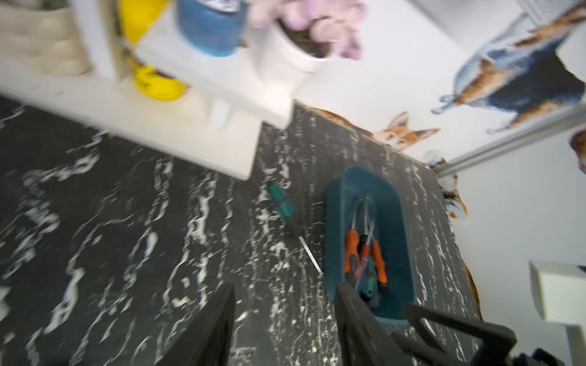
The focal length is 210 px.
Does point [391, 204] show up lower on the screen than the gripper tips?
no
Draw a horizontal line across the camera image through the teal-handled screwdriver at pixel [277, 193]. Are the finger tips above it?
no
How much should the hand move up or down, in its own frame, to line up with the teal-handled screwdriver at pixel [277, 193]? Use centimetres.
down by 10 centimetres
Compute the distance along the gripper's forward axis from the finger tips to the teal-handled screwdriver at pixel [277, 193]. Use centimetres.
~26 centimetres
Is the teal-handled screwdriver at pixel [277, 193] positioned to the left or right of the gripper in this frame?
left
